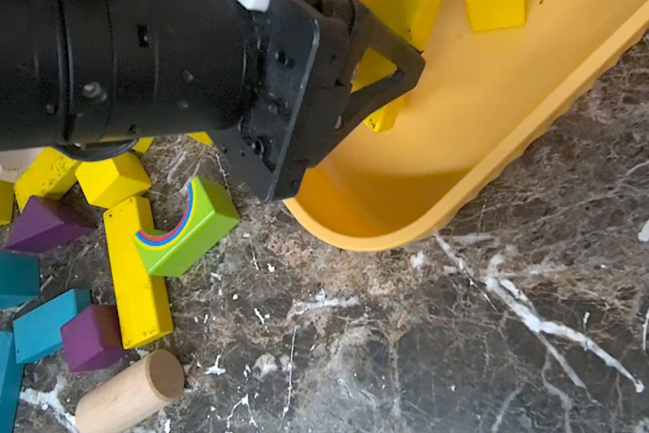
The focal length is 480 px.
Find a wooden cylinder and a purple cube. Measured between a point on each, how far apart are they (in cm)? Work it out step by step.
Wooden cylinder: at (132, 396), depth: about 28.1 cm
Purple cube: at (94, 348), depth: about 29.8 cm
Difference across the image: about 3.8 cm
Depth difference = 29.8 - 28.1 = 1.7 cm
Distance = sqrt(difference across the image^2 + depth difference^2) = sqrt(3.8^2 + 1.7^2) = 4.2 cm
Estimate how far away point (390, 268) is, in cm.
27.3
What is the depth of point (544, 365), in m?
0.236
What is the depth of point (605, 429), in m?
0.222
